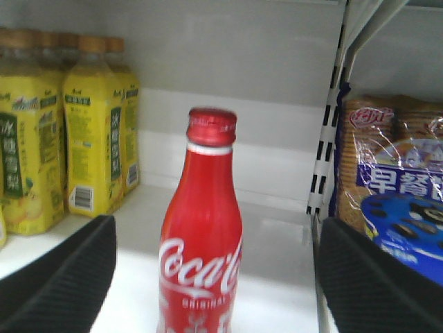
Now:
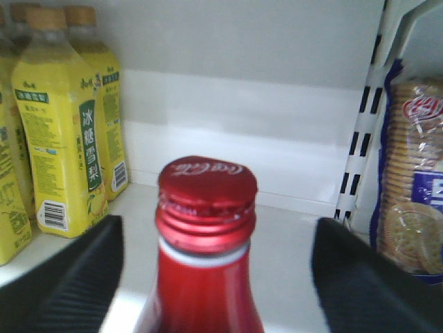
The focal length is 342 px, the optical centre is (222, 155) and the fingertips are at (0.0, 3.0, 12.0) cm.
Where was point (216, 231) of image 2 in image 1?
[216, 133]
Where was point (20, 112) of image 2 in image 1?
[65, 113]
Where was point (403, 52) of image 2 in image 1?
[349, 77]
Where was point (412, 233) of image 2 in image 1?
[357, 210]
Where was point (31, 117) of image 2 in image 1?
[74, 117]
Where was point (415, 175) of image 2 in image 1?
[359, 166]
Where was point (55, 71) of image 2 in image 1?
[97, 81]
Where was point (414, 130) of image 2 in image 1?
[357, 133]
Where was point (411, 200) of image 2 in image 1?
[356, 185]
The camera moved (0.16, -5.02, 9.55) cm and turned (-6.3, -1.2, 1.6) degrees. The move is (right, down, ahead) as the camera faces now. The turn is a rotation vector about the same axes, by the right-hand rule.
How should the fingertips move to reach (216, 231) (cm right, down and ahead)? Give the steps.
Match in image 1: (216, 133)
Lens distortion: small
Corrected for the turn = (216, 133) rotated by (6.3, 1.2, -1.6) degrees = (222, 95)
Shift in y = 95 - 231 = -136 px
Pixels from centre = 95 - 155 = -60 px
Depth = (focal length * move down - pixels from centre * move ahead) / shift = (342 * (-5.02) - (-60) * 9.55) / (-136) = (-1716.84 - (-573)) / (-136) = -1143.84 / (-136) = 8.4 cm
Right of the camera = (x - centre x) * depth / focal length = (216 - 222) * 8.4 / 342 = -0.1 cm
Down from the camera = (y - centre y) * depth / focal length = (231 - 155) * 8.4 / 342 = 1.9 cm
From the fingertips = (right, down, depth) - fingertips = (-0.1, 1.9, 8.4) - (0.0, 3.0, 12.0) = (-0.1, -1.1, -3.6) cm
If I closed now, would that point be between the fingertips? no
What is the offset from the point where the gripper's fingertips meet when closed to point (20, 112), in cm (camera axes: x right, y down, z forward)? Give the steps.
Match in image 1: (65, 113)
Lens distortion: small
Corrected for the turn = (65, 113) rotated by (6.3, 1.2, -1.6) degrees = (69, 79)
Shift in x = 69 - 20 = 49 px
Pixels from centre = 69 - 222 = -153 px
Depth = (focal length * move right - pixels from centre * move ahead) / shift = (342 * 0.16 - (-153) * 9.55) / 49 = (54.72 - (-1461.15)) / 49 = 1515.87 / 49 = 30.9 cm
Right of the camera: about -18.1 cm
Down from the camera: about -3.8 cm
From the fingertips = (right, down, depth) - fingertips = (-18.1, -3.8, 30.9) - (0.0, 3.0, 12.0) = (-18.1, -6.8, 18.9) cm
If I closed now, would that point be between the fingertips? no
